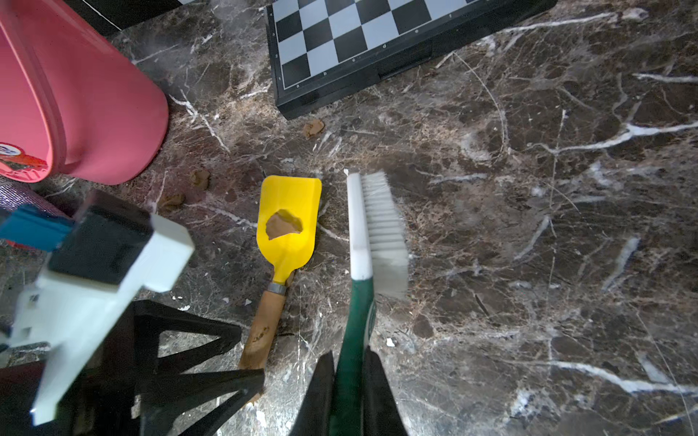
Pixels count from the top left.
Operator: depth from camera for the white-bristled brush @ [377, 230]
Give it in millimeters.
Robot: Around 129 millimeters
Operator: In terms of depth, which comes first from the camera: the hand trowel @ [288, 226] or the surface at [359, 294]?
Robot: The surface at [359, 294]
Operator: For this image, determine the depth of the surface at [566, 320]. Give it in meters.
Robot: Around 0.179 meters
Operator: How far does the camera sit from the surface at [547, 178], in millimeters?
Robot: Around 203 millimeters
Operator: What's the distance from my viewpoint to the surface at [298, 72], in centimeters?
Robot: Around 26.7 centimeters
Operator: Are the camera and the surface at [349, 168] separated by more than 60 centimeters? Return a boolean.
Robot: False
